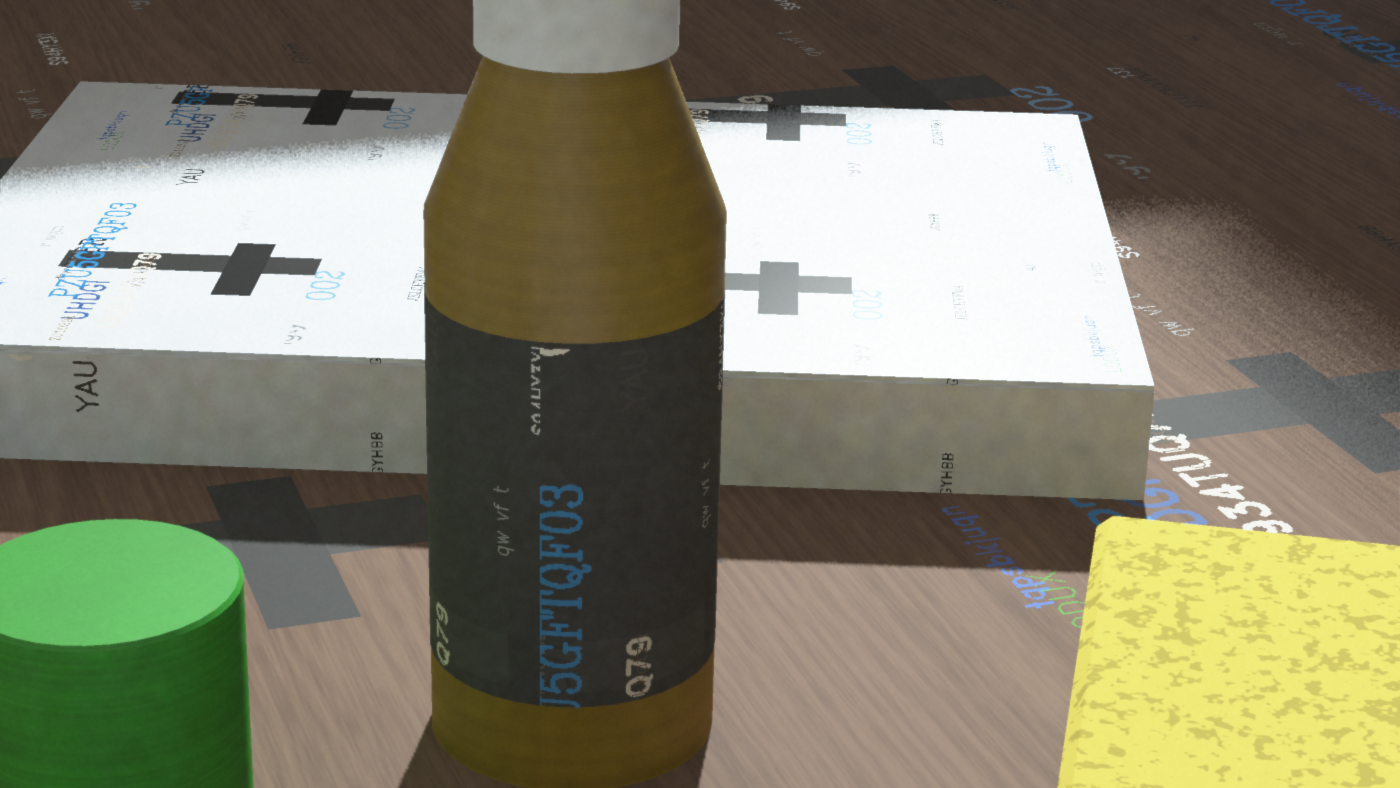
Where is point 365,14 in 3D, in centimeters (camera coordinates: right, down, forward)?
(-9.9, -11.3, 82.5)

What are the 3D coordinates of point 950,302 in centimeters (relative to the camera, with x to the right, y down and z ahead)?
(5.0, -1.8, 56.0)

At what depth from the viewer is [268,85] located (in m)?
0.759

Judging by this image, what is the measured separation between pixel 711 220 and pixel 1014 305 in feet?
0.534

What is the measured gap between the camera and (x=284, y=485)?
0.529 meters

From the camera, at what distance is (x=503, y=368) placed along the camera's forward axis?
405 millimetres

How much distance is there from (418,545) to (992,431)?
0.111m

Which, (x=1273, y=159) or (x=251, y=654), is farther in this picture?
(x=1273, y=159)

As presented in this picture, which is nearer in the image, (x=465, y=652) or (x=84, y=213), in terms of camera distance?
(x=465, y=652)

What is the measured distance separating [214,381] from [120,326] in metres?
0.024

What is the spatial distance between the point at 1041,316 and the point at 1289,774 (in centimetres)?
19.9

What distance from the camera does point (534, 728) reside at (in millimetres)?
428

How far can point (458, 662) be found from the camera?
0.431 m

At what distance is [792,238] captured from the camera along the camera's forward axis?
1.941 ft

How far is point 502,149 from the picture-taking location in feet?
1.307

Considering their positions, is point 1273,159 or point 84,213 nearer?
point 84,213

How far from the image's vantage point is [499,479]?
0.413m

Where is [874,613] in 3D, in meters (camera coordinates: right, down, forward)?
(0.031, 0.038, 0.488)

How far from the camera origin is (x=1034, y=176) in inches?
24.90

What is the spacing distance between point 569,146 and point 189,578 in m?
0.082

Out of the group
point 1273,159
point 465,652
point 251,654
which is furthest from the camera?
point 1273,159

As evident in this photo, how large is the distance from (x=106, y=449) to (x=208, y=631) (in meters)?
0.160

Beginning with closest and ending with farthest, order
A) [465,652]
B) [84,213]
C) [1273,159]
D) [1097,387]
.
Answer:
[465,652] < [1097,387] < [84,213] < [1273,159]
